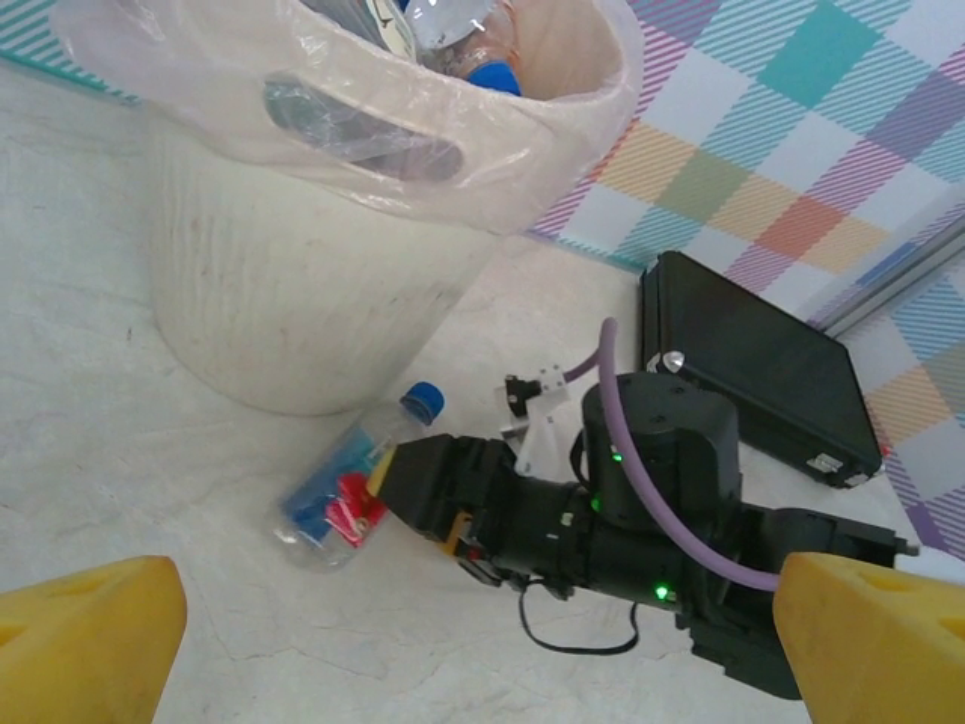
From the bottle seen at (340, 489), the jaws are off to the right as seen in the photo.
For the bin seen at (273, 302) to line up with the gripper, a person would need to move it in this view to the right.
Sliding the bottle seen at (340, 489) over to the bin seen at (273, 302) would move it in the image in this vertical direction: up.
